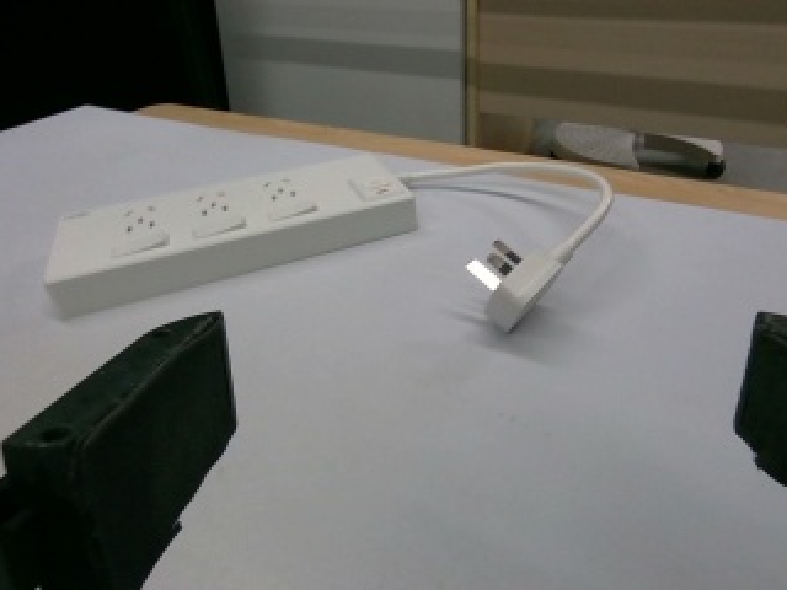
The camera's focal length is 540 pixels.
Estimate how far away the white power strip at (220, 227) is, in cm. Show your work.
Real size ≈ 20.8 cm
Edge pixels: (47, 271), (400, 182)
Size in the image = sqrt((400 - 47)^2 + (271 - 182)^2) = 364 px
Distance = focal length * real size / size in the image = 540 * 20.8 / 364 = 30.9 cm
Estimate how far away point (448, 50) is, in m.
1.443
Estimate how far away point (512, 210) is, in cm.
37.7
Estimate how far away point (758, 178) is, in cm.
160.2
